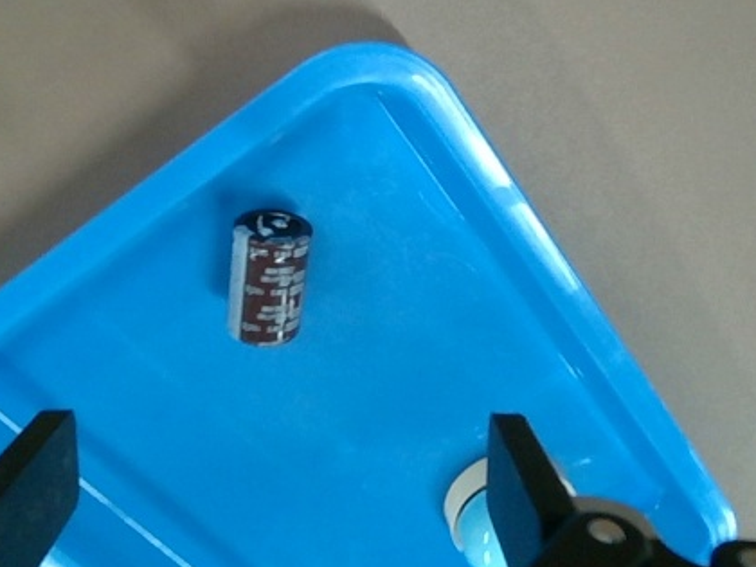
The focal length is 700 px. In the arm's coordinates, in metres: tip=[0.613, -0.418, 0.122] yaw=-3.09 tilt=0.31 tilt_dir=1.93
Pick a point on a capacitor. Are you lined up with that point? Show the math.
Capacitor: pixel (270, 238)
Where the gripper would land: (270, 261)
Error right in the picture ≈ 0.000 m
Error up in the picture ≈ 0.008 m
Picture right, in the arm's axes = (cos(yaw), sin(yaw)) = (cos(-3.09), sin(-3.09)) = (-0.999, -0.052)
Picture up, in the arm's axes = (-sin(yaw), cos(yaw)) = (0.052, -0.999)
Move = error right × picture right + error up × picture up = 0.000 × (-0.999, -0.052) + 0.008 × (0.052, -0.999) = (0.000, -0.008) m
New position = tip + move = (0.613, -0.418) + (0.000, -0.008) = (0.613, -0.426) m
Distance to move = √(0.000² + (-0.008)²) = 0.008 m
Lined up (within 0.02 m)? 0.008 < 0.02, so yes
